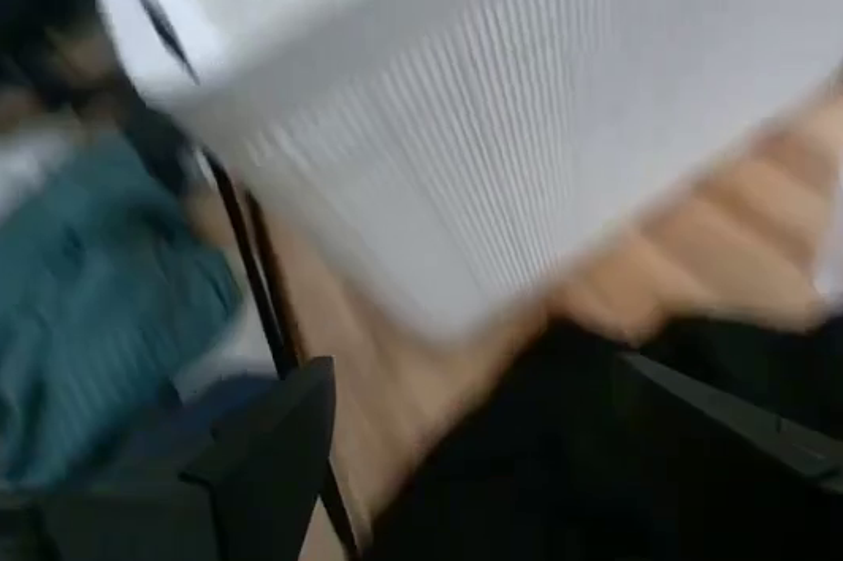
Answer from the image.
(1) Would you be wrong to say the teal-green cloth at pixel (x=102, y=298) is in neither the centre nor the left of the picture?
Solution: yes
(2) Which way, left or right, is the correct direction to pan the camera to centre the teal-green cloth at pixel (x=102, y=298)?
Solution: left
